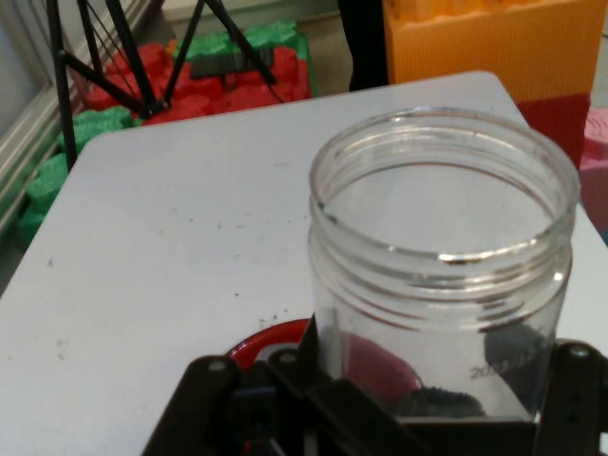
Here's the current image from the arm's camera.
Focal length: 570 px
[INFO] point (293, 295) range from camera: 52.8 cm.
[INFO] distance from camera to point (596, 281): 47.8 cm.
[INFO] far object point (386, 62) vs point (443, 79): Point (386, 62).
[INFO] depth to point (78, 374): 50.0 cm.
